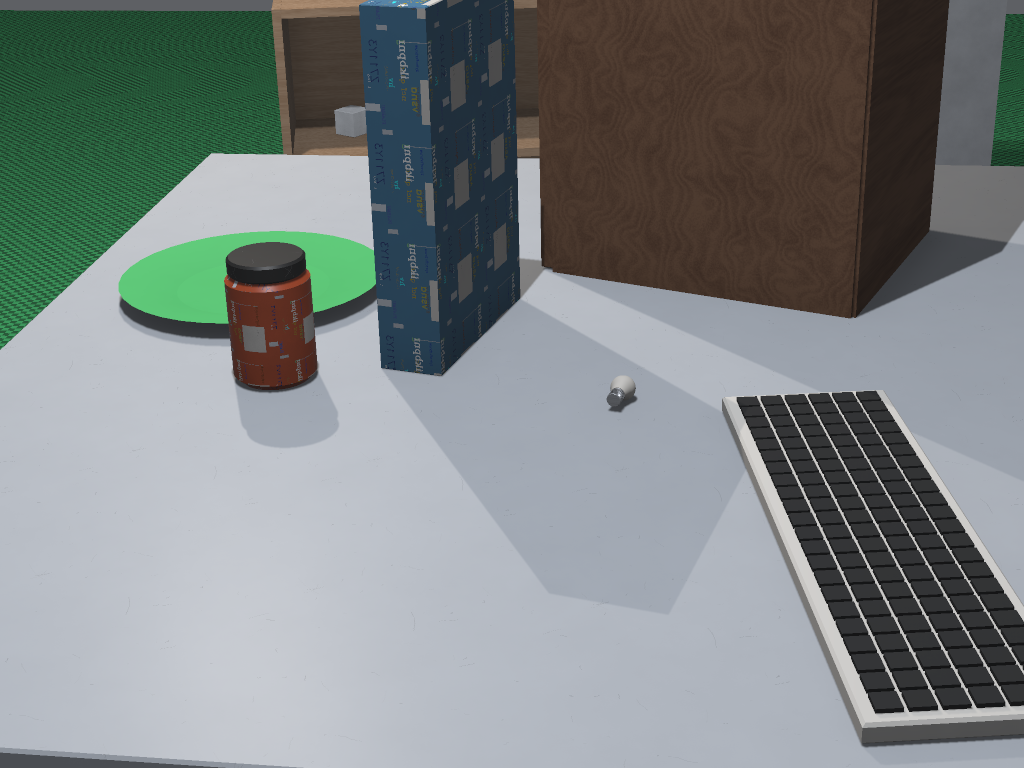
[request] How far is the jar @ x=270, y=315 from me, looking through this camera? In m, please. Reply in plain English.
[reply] Depth: 1.31 m.
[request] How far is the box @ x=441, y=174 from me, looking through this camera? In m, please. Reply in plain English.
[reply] Depth: 1.31 m.
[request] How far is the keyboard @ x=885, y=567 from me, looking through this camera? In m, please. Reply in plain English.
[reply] Depth: 1.03 m.
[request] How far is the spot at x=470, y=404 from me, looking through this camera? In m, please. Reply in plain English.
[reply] Depth: 1.31 m.
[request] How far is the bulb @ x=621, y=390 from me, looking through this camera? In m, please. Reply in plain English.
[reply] Depth: 1.29 m.
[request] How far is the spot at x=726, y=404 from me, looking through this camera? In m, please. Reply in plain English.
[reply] Depth: 1.27 m.
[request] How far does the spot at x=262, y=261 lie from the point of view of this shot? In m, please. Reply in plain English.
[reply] The spot at x=262, y=261 sits about 1.31 m away.
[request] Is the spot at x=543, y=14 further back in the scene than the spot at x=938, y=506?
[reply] yes
